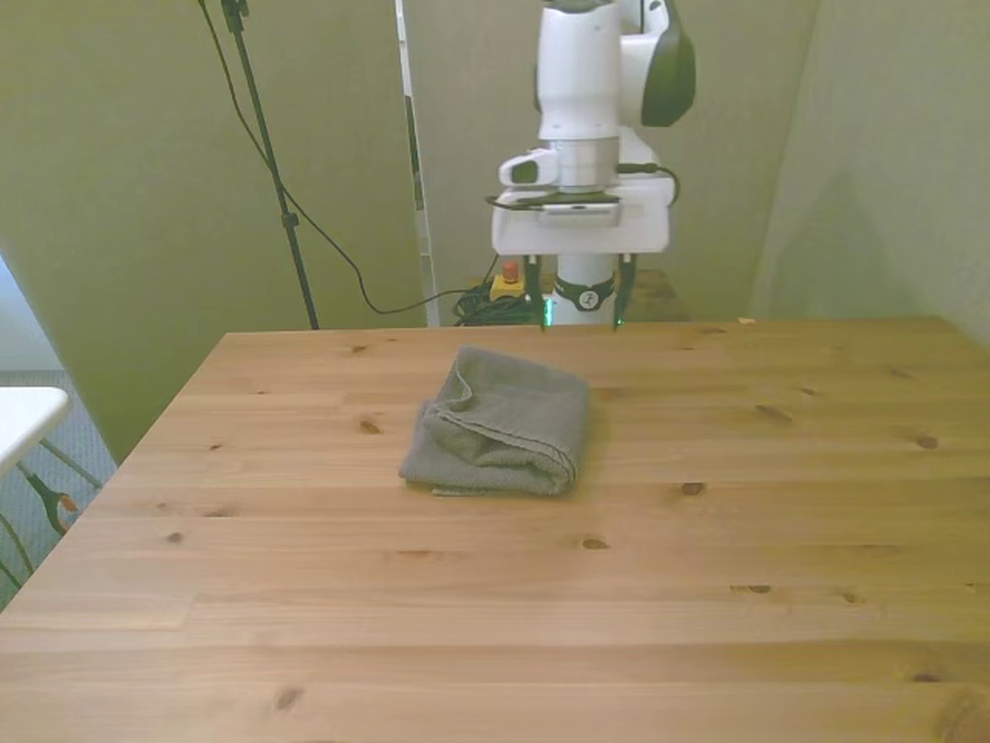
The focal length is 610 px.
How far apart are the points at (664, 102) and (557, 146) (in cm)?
14.2
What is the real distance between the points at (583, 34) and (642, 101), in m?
0.12
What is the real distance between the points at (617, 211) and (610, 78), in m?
0.14
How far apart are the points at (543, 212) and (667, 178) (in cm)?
14.0
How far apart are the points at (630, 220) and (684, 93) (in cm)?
15.1
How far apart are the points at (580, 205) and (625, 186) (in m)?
0.05
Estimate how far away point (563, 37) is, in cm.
59.6
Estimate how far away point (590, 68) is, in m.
0.60
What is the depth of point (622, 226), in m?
0.69
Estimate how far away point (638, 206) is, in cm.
67.6
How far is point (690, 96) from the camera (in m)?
0.69
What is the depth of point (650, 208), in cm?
67.3
